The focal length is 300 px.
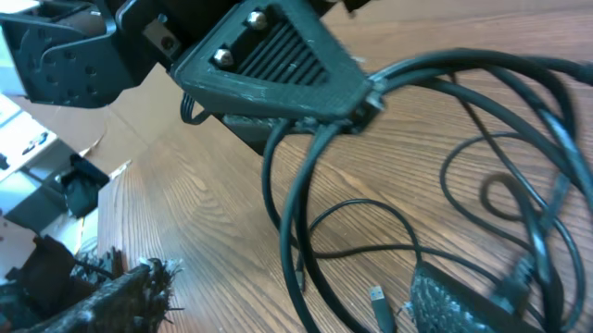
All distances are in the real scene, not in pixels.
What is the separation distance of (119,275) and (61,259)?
155 millimetres

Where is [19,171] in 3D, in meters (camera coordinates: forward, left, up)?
(3.146, 2.894, -0.069)

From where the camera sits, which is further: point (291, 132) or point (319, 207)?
point (319, 207)

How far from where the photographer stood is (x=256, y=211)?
0.46m

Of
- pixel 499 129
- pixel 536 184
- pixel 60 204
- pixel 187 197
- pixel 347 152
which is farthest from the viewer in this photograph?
pixel 60 204

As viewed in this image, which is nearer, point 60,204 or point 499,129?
point 499,129

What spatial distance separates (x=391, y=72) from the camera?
0.324 feet

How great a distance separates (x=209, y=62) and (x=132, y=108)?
2.948ft

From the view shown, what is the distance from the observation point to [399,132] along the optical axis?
416 millimetres

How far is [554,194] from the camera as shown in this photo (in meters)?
0.26

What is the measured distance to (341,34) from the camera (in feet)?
2.51

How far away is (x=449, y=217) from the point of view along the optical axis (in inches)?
11.71

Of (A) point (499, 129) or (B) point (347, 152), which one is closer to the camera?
(A) point (499, 129)

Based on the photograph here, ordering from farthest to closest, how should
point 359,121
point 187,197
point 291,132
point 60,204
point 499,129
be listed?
point 60,204, point 187,197, point 499,129, point 291,132, point 359,121

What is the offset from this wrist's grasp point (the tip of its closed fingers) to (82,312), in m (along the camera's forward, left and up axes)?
(-0.034, 0.043, 0.005)

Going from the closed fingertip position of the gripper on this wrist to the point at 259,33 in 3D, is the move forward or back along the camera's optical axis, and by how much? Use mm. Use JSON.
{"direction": "forward", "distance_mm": 32}

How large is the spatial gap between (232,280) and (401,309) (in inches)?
8.40

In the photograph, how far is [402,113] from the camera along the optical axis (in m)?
0.44

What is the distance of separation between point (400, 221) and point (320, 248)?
0.10m

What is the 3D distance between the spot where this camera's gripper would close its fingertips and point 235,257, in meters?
0.34

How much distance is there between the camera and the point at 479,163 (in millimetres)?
322

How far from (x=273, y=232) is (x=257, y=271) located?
2.16 inches

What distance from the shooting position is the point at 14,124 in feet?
10.33

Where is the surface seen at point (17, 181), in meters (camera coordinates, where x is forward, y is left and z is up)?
(3.163, 2.940, -0.178)

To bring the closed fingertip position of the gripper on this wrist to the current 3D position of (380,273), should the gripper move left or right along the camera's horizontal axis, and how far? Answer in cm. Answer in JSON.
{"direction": "right", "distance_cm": 8.5}

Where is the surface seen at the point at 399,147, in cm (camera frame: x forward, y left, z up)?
(39.7, -14.0, 2.3)

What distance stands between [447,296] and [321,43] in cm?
8.9
